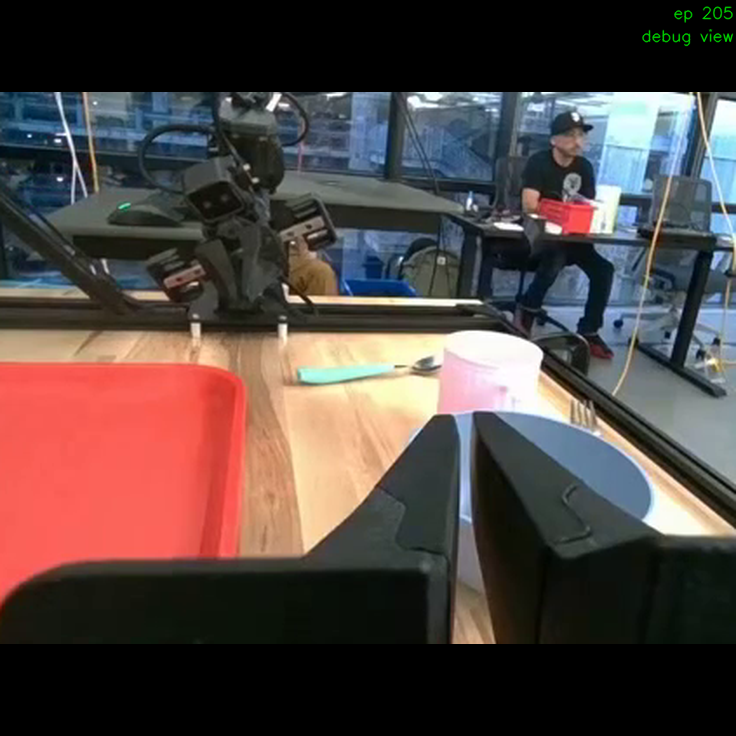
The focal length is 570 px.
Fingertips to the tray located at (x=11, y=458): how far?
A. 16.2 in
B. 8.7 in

A.

